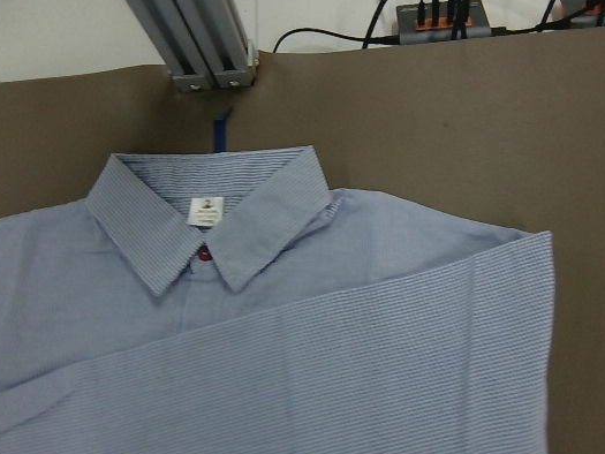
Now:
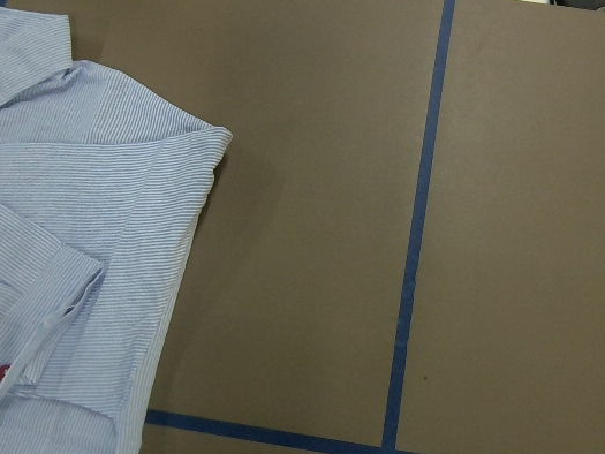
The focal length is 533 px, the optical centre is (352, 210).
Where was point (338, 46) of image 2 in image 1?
[599, 108]
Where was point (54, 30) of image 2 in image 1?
[306, 166]
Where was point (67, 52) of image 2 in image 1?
[324, 186]
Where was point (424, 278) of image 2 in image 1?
out of view
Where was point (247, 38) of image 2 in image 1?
[499, 123]
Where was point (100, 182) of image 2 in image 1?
[410, 321]
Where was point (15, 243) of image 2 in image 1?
[345, 415]
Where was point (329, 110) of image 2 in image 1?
out of view
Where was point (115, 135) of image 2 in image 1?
[404, 264]
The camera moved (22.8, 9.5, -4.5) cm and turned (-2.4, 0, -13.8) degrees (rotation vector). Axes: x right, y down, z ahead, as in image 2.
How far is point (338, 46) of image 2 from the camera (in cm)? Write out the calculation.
In image 1: (599, 108)
Lens distortion: small
Without the rotation = (599, 108) rotated by (2.4, 0, 13.8) degrees = (621, 147)
Parallax in x = 621 - 338 = 283 px
Pixels from centre = 621 - 352 = 269 px
Depth = (focal length × move right - pixels from centre × move ahead) / parallax = (533 × 22.8 - 269 × (-4.5)) / 283 = (12152.4 - (-1210.5)) / 283 = 13362.9 / 283 = 47.2 cm
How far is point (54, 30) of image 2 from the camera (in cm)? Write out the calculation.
In image 1: (306, 166)
Lens distortion: small
Without the rotation = (306, 166) rotated by (2.4, 0, 13.8) degrees = (320, 134)
Parallax in x = 320 - 54 = 266 px
Pixels from centre = 320 - 352 = -32 px
Depth = (focal length × move right - pixels from centre × move ahead) / parallax = (533 × 22.8 - (-32) × (-4.5)) / 266 = (12152.4 - 144) / 266 = 12008.4 / 266 = 45.1 cm
